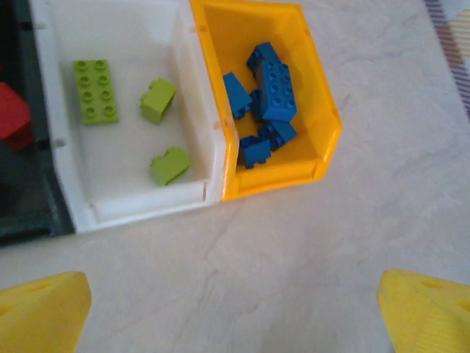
Which way, left or right, should the black bin near [15, 191] be dragged across the image to reach the white bin near [125, 201]?

Right.

Find the black bin near [15, 191] in the image. Is the orange bin near [323, 122] to the right or left of it?

Right.

In the image, to move the orange bin near [323, 122] to the white bin near [125, 201], is the direction down or up?

Down.

in the photo, does the black bin near [15, 191] have to go down or up to get to the orange bin near [323, 122]?

Up.

